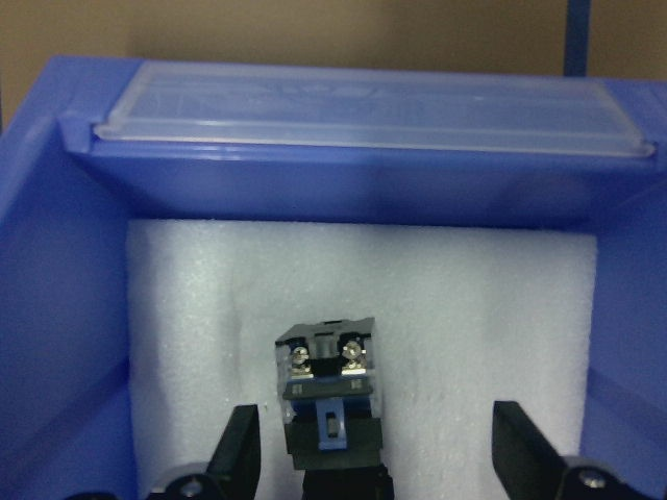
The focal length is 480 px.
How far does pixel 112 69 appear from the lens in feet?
0.48

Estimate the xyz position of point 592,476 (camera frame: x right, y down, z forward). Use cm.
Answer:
(5.6, 4.9, 10.6)

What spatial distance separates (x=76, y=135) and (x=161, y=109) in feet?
0.08

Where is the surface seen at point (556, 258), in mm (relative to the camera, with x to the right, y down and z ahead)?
(81, 3, 179)

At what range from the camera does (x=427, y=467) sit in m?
0.18

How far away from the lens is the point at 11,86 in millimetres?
191

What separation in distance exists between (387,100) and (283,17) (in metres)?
0.08

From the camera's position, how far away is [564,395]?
18.2 centimetres

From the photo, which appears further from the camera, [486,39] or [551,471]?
[486,39]

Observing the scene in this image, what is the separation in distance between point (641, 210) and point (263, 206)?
124 millimetres

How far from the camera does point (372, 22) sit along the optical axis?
7.72 inches

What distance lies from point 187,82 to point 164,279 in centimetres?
6.9

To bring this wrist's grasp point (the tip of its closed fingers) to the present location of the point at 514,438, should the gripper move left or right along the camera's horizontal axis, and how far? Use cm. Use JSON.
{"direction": "right", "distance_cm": 3.4}

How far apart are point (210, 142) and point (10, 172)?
0.05 meters

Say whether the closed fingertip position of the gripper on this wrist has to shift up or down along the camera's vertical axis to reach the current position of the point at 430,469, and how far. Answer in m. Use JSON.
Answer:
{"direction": "down", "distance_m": 0.025}

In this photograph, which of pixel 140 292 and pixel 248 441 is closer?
pixel 248 441

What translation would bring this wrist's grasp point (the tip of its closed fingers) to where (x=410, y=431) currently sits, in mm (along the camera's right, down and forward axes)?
(15, 10, 21)

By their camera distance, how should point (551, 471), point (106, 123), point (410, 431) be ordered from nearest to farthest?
point (551, 471) → point (106, 123) → point (410, 431)

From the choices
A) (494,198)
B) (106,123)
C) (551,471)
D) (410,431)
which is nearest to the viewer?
(551,471)

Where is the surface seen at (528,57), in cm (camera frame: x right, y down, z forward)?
(8.0, -8.1, 20.1)

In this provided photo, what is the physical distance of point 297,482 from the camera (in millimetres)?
181

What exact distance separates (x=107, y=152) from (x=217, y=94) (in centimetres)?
3.5

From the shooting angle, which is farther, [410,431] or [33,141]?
[410,431]

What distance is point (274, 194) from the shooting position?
157mm

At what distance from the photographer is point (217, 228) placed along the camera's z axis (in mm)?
173

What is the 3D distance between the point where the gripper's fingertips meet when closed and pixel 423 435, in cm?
3.2

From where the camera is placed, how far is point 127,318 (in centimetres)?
17.4
